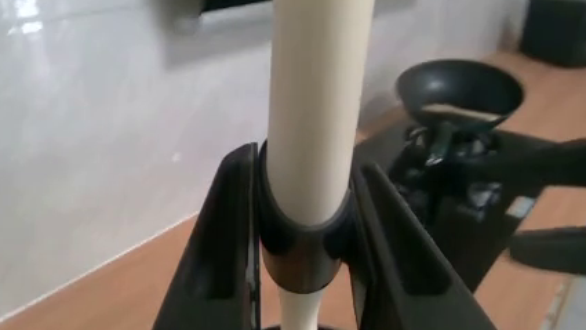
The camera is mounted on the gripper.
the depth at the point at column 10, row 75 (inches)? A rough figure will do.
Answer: Approximately 22 in.
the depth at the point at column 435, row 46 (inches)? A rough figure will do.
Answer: Approximately 58 in.
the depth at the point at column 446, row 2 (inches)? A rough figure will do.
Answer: Approximately 57 in.
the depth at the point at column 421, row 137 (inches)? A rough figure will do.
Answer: Approximately 41 in.
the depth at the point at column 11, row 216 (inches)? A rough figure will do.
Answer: Approximately 24 in.
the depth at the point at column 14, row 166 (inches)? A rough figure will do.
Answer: Approximately 24 in.
